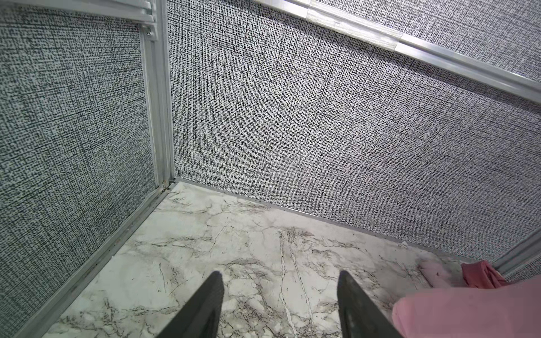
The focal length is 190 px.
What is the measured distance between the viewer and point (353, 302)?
72 mm

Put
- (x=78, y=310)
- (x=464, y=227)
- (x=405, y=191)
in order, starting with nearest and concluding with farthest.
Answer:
1. (x=78, y=310)
2. (x=405, y=191)
3. (x=464, y=227)

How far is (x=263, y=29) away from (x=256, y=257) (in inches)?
18.98

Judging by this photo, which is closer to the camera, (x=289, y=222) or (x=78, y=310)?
(x=78, y=310)

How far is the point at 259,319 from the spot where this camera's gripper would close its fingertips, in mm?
339

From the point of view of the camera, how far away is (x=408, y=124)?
0.483 m

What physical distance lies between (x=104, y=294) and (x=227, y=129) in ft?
1.333

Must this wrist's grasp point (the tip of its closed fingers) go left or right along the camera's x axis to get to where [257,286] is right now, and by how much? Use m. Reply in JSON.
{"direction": "left", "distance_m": 0.042}

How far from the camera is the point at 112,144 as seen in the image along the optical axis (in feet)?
1.310

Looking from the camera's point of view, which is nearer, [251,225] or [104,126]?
[104,126]

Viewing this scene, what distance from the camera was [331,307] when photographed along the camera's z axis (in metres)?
0.410

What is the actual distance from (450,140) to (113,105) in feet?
2.595

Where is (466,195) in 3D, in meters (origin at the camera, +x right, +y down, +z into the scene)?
(0.582, 0.063, 0.580)

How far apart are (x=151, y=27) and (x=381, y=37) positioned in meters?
0.464

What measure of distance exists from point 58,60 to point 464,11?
0.690 m

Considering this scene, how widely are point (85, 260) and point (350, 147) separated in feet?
2.203

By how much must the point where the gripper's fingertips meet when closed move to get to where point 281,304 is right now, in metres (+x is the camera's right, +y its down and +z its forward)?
(0.010, 0.202, 0.296)

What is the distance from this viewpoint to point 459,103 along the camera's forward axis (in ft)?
1.458

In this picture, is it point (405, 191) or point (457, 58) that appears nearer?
point (457, 58)

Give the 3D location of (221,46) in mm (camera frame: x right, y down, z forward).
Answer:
(-128, -269, 428)

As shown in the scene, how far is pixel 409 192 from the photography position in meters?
0.589

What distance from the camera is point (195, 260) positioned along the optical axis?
16.18 inches

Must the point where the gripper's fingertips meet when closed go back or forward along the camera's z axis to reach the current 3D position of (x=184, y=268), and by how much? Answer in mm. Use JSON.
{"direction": "forward", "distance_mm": 299}

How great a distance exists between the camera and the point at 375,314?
66mm

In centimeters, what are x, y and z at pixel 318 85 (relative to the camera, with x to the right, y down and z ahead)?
(9.9, -19.7, 45.3)

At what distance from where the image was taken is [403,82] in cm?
43.3

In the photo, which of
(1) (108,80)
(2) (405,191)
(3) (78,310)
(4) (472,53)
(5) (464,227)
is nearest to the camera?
(3) (78,310)
